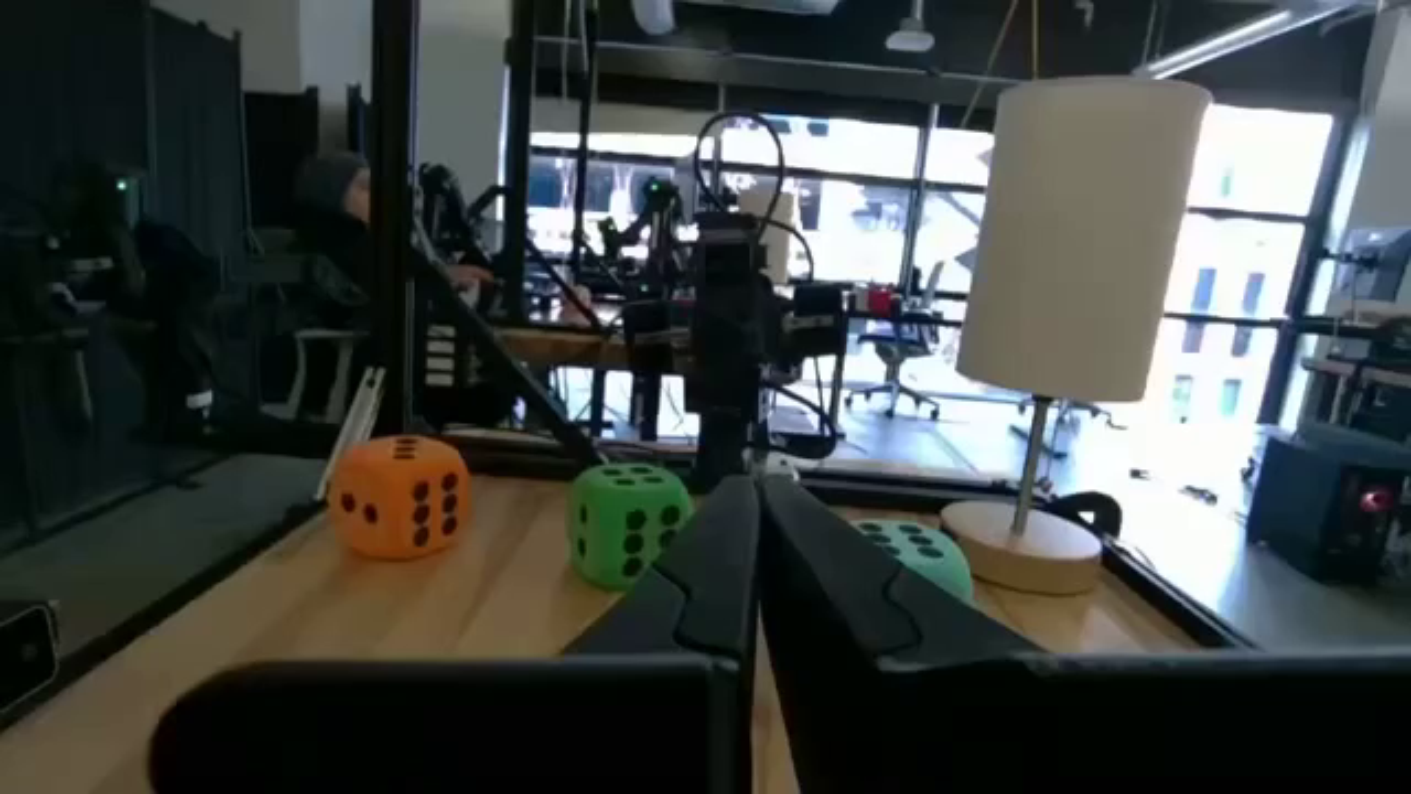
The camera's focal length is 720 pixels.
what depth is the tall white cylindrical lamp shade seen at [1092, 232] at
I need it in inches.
21.2 in
